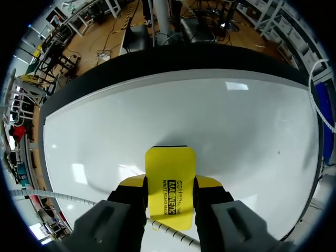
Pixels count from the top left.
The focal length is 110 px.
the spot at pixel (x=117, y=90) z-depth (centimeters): 14.4
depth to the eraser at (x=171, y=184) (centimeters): 9.2
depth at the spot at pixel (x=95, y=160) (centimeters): 13.8
